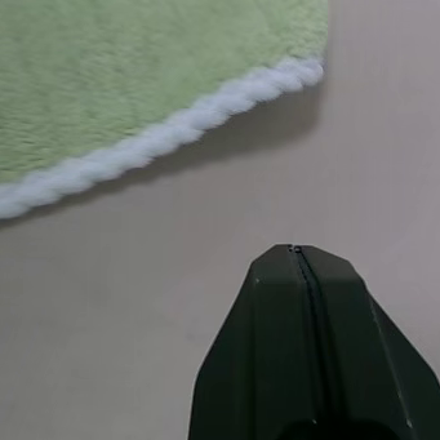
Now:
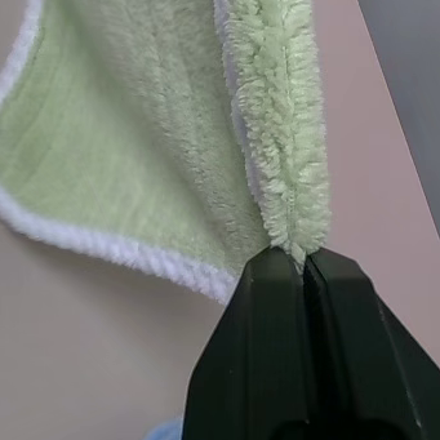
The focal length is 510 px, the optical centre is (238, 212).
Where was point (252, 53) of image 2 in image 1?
moved
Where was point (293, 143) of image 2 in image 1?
moved
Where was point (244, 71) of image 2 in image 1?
moved
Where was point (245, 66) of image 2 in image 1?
moved
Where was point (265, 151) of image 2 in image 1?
moved
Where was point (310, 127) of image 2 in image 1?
moved
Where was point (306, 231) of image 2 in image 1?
moved
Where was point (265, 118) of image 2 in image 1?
moved
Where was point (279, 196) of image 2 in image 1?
moved
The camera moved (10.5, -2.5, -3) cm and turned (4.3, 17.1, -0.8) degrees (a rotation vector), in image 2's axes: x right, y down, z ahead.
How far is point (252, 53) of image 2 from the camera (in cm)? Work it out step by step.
Match in image 1: it moved, so can't triangulate
Estimated depth ~ 7.9 cm
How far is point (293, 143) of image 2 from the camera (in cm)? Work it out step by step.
Match in image 1: it moved, so can't triangulate
Estimated depth ~ 8.4 cm
